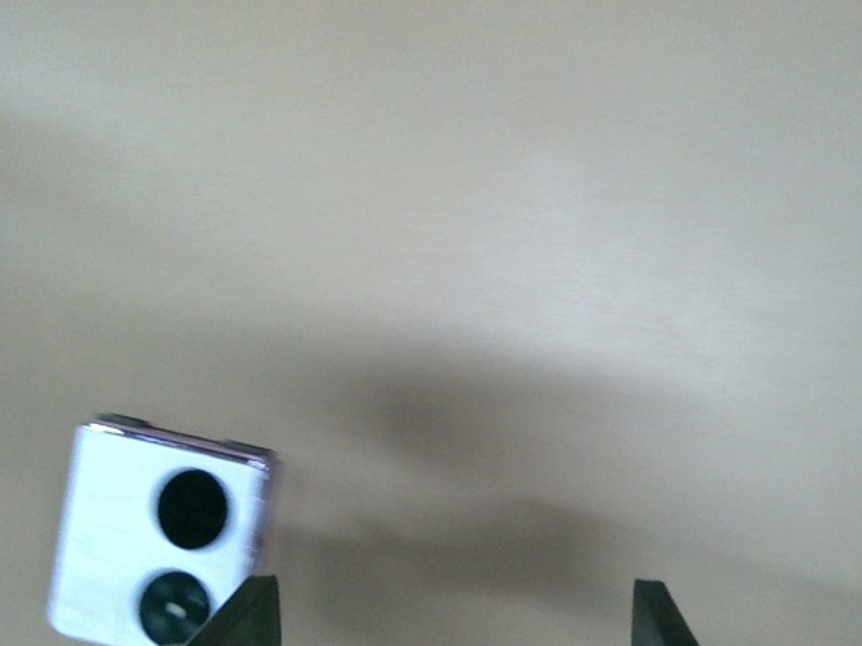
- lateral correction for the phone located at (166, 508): Left
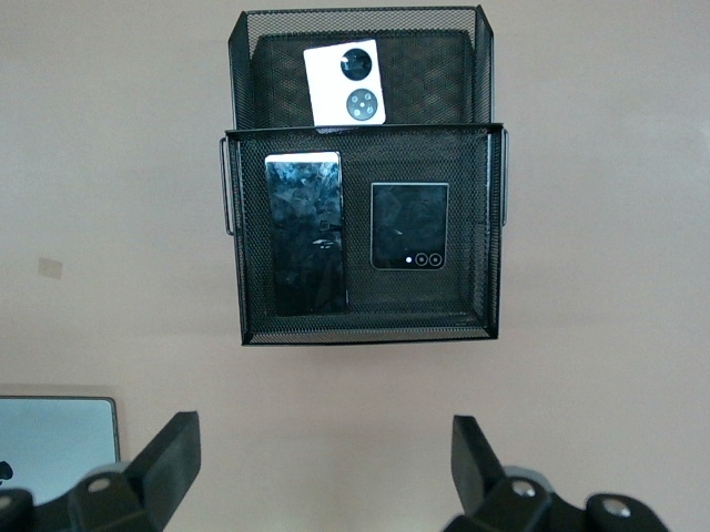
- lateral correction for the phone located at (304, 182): Left
